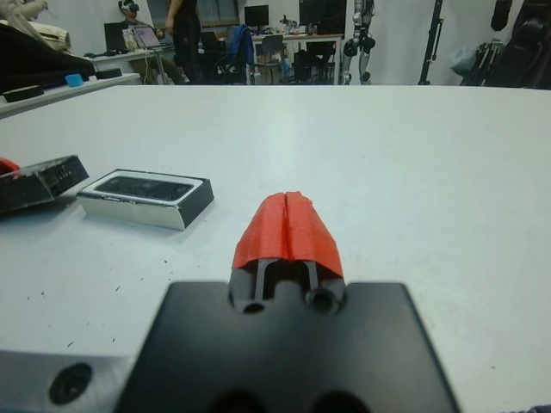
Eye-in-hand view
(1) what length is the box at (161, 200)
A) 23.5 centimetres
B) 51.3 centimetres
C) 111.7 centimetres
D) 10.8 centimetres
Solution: D) 10.8 centimetres
